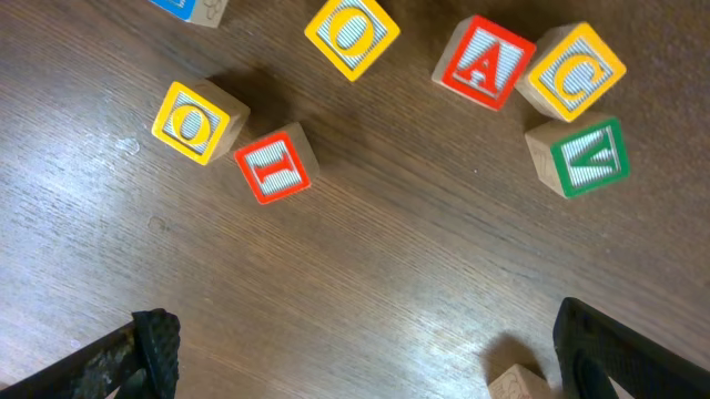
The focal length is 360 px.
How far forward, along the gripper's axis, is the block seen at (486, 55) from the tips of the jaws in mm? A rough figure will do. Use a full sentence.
Moving straight along its axis, the tool tip reaches the level of the block seen at (486, 55) after 92 millimeters.
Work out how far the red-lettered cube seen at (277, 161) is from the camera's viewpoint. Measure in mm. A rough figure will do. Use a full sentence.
Along the camera's viewing axis, the red-lettered cube seen at (277, 161) is 175 millimeters out.
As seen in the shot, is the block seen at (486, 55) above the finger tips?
Yes.
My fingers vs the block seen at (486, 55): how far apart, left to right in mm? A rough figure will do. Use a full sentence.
For the fingers to line up with the block seen at (486, 55), the hand should shift 56 millimeters right.
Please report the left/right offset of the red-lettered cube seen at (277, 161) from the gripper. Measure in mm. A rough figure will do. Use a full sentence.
Taken left-right from the claw, the red-lettered cube seen at (277, 161) is located 37 millimeters left.
